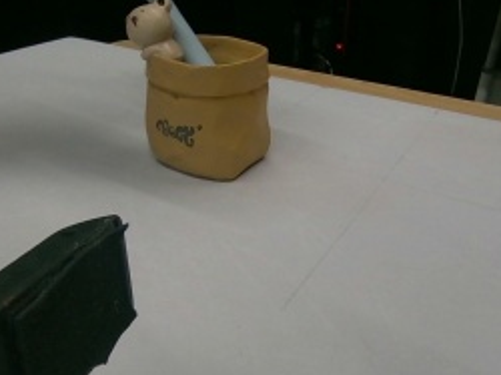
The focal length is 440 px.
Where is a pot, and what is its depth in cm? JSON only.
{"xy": [209, 107], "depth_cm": 26.0}
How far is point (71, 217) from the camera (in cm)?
25.3
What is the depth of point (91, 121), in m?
0.367
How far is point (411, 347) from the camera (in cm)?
18.1
